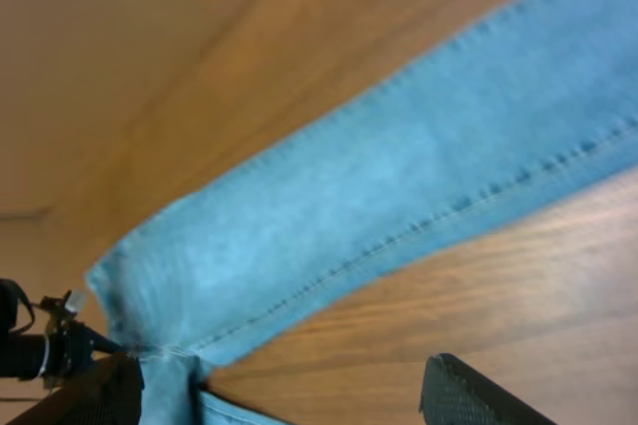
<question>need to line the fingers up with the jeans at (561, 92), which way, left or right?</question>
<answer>right</answer>
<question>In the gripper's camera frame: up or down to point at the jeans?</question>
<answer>up</answer>
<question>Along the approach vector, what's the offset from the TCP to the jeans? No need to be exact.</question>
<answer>257 millimeters</answer>
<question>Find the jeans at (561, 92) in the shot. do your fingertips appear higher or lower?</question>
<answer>lower</answer>
